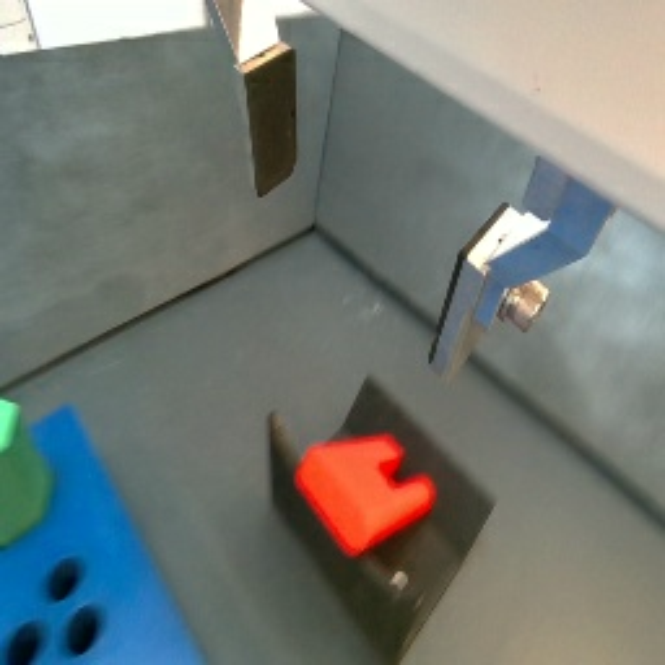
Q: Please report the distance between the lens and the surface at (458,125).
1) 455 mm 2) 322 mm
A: 1
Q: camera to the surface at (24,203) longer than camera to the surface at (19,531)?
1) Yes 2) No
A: 1
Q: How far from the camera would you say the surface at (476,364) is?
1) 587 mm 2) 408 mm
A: 2
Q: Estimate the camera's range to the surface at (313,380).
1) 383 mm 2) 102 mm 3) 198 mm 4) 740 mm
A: 1
